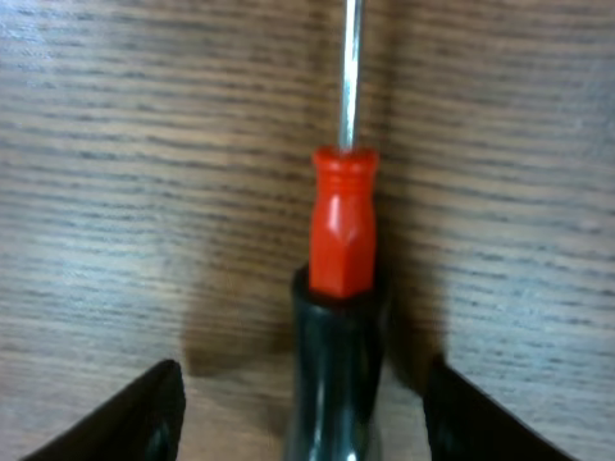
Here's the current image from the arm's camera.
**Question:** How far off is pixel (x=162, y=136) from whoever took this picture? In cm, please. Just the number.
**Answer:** 7.5

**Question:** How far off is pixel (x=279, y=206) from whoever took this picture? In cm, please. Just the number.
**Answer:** 8.1

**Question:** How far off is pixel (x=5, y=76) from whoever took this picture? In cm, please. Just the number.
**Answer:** 7.2

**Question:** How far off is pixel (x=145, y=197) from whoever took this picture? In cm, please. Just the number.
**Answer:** 8.1

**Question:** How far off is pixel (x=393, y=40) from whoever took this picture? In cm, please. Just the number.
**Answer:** 6.6

